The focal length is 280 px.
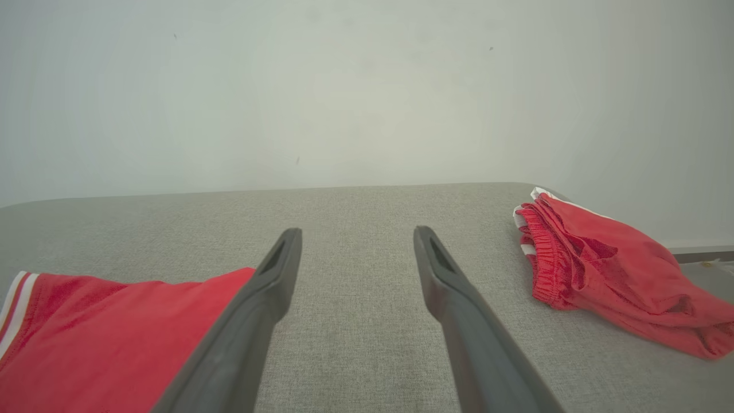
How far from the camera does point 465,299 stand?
7.6 centimetres

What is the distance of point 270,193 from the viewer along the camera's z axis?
44.4 centimetres

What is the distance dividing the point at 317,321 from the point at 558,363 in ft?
0.600

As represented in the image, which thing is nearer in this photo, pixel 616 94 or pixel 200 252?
pixel 200 252

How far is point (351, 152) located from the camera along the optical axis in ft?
1.937

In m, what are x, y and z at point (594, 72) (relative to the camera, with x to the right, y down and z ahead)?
(0.435, -0.296, 0.520)

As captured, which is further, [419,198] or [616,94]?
[616,94]

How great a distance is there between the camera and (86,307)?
21.3 cm

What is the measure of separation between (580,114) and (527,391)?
2.279 ft

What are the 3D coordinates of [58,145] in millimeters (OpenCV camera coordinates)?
(-660, -176, 571)

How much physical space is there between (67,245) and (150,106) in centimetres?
33.9

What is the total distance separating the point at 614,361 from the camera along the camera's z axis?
0.653 ft

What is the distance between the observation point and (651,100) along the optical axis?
543 millimetres

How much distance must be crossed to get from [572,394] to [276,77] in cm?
59.8

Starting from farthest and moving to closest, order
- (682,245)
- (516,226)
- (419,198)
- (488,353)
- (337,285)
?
(682,245) → (419,198) → (516,226) → (337,285) → (488,353)

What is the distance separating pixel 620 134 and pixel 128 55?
98.5 centimetres

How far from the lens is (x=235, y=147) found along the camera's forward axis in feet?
1.912

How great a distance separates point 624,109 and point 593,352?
1.971 feet

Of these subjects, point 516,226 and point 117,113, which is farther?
point 117,113

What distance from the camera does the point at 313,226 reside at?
346 mm

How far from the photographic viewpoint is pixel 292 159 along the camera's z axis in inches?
23.57

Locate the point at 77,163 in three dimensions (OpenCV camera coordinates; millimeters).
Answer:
(-636, -140, 593)

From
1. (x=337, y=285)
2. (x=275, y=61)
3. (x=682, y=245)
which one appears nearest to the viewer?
(x=337, y=285)
